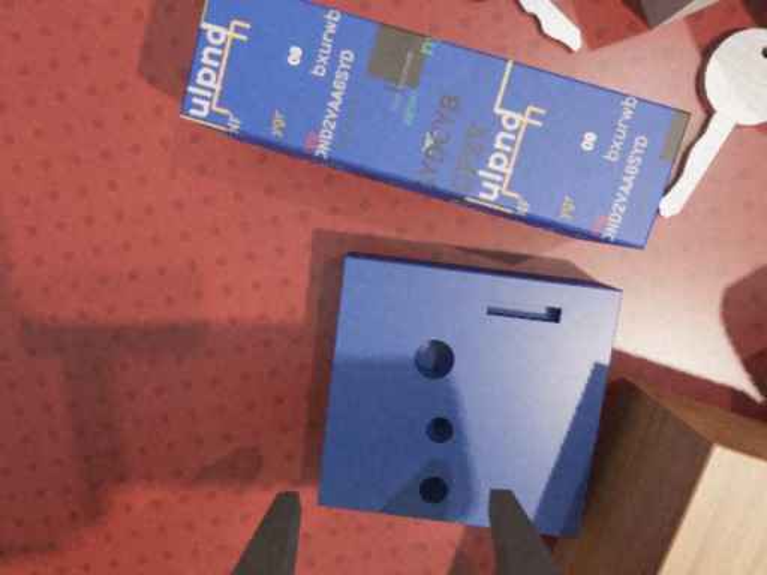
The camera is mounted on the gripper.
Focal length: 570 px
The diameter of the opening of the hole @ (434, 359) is 1.2 cm.
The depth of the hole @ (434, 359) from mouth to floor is 1.2 cm.
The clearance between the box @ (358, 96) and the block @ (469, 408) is 1.2 cm.
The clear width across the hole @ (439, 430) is 0.8 cm.
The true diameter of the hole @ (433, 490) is 0.9 cm.
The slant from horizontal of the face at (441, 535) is 0°.
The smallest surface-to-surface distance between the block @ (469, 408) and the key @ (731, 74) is 2.7 cm.
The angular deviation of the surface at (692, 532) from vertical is 90°.
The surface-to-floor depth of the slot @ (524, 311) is 0.6 cm.
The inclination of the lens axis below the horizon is 82°.
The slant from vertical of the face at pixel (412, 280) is 90°.
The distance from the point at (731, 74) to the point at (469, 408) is 12.5 cm.
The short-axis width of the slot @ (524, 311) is 0.5 cm.
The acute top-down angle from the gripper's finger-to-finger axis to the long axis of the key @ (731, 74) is 50°.
